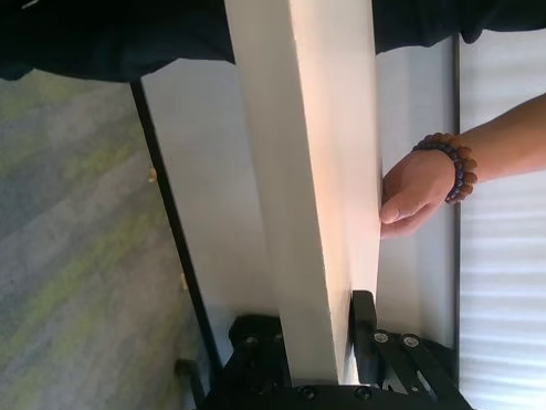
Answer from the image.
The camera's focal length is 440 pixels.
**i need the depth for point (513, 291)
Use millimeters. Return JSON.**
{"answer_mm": 1393}

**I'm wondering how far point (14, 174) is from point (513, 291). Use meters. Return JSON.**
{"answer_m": 1.443}

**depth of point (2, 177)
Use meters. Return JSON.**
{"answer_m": 0.876}

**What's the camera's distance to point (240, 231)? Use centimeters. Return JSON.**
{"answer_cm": 144.4}

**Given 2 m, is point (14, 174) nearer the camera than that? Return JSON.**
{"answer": true}

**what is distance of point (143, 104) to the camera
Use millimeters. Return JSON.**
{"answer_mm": 1296}

